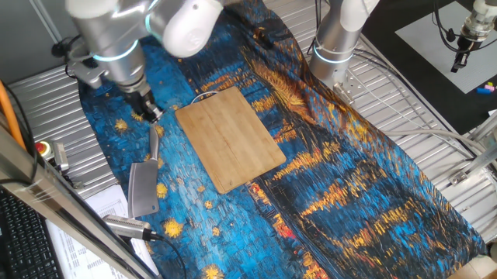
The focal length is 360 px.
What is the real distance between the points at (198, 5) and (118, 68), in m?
0.236
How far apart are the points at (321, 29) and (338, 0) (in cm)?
13.6
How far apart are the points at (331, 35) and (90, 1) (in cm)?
66.1
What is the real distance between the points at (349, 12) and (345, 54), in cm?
17.7
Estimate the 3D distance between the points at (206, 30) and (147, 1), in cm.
11.8
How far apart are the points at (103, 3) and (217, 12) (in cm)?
19.9
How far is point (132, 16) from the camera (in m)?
0.666
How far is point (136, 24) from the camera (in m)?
0.682
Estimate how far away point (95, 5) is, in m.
0.618
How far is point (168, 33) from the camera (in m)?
0.646
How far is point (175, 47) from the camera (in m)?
0.661
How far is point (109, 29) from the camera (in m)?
0.667
